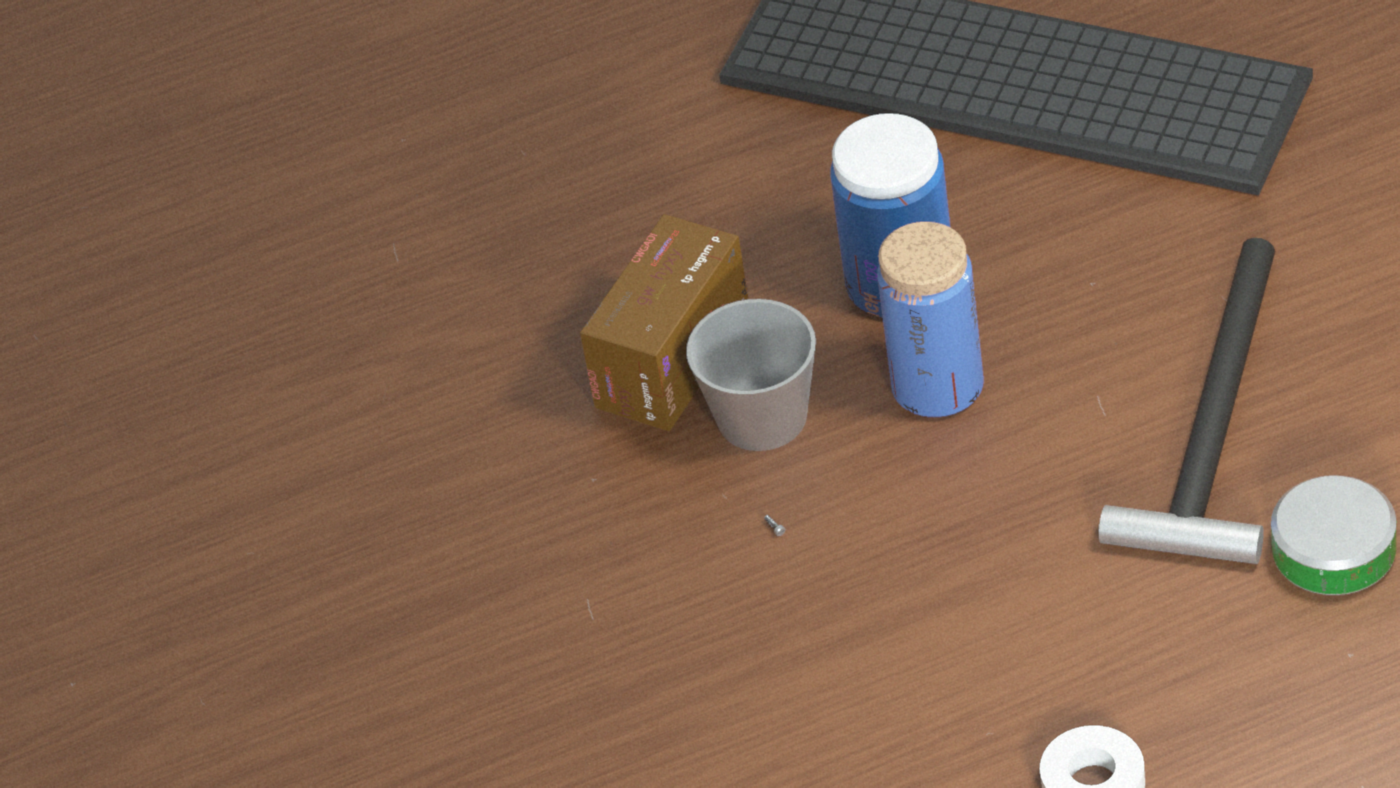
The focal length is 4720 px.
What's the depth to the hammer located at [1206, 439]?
10.8 feet
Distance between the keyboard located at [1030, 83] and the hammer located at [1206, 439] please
1.3 feet
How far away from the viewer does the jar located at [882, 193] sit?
11.0 feet
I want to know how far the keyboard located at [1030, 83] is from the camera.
11.7 feet
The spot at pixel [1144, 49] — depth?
11.8 feet
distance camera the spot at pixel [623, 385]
11.1 feet
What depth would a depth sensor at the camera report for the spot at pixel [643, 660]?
10.7 feet
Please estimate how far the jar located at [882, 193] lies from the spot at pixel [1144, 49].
1.1 feet
